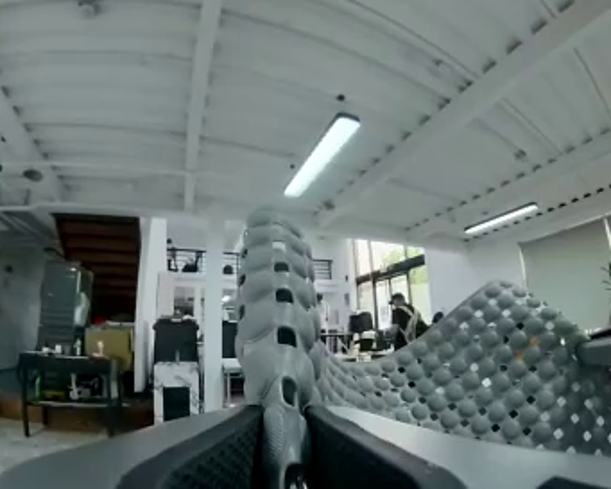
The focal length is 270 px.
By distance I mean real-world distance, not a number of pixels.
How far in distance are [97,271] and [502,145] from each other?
545.8 centimetres

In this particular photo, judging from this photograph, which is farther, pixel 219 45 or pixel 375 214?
pixel 375 214

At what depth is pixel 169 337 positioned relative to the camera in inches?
112.37

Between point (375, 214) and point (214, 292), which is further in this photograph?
point (375, 214)

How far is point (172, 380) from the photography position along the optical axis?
2225 mm

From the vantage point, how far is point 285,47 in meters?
1.523

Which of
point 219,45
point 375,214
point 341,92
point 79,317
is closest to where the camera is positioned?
point 219,45

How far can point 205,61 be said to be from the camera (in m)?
1.402

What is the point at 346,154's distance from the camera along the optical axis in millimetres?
2686

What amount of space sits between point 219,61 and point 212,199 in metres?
2.000

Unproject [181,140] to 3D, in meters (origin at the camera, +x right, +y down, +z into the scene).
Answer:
(-1.097, -0.965, 2.247)

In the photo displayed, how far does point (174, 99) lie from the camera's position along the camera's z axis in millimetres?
1795

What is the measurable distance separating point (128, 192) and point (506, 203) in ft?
16.227

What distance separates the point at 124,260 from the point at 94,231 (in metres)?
0.642

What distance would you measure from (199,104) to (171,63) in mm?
340

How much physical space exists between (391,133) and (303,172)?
87.9 centimetres

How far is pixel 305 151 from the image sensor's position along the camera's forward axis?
2594 mm

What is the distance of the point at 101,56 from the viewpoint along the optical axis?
129.6 centimetres

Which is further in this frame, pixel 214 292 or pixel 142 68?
pixel 214 292

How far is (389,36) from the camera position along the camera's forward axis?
1.459m

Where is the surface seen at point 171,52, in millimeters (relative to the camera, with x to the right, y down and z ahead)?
(-813, -1241, 1423)

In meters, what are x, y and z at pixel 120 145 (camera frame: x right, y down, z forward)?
(-1.706, -0.974, 2.169)

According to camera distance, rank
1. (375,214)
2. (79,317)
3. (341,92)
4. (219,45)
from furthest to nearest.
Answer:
(375,214) > (79,317) > (341,92) > (219,45)
